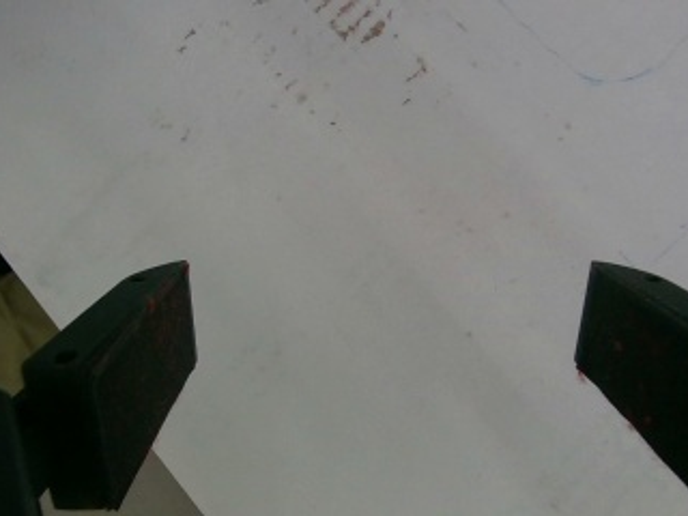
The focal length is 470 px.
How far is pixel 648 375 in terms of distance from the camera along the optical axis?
0.258 feet

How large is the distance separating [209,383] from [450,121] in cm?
20.6

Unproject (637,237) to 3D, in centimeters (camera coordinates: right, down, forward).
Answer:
(16.4, -1.1, 26.0)

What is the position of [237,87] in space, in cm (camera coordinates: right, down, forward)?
(-6.4, -10.4, 28.2)

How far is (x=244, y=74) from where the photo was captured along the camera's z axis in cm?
28.3

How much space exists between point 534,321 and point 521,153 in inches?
3.77

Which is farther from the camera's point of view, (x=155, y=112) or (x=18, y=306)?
(x=18, y=306)

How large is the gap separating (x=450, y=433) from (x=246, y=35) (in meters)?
0.263

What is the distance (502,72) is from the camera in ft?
0.899

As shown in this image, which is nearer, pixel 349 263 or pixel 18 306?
pixel 349 263

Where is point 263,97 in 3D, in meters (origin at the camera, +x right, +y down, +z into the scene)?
(-0.049, -0.097, 0.281)

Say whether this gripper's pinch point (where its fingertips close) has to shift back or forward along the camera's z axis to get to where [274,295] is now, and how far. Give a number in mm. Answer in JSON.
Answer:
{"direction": "forward", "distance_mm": 157}

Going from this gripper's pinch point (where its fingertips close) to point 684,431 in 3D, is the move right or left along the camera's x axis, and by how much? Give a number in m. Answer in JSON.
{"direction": "right", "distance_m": 0.044}

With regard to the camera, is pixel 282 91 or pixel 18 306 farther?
pixel 18 306

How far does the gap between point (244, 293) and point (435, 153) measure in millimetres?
137

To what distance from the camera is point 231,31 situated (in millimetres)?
286

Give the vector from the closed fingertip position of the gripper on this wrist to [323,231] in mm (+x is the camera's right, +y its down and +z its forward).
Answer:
(-20, -22, 159)

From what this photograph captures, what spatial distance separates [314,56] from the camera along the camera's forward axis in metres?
0.281

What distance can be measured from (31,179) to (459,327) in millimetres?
270

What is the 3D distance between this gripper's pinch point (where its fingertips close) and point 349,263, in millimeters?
156

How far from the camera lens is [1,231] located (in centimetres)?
27.9

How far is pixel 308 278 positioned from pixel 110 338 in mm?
202

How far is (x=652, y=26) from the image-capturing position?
10.68 inches

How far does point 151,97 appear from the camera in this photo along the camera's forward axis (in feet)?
0.932

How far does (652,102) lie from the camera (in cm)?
26.7
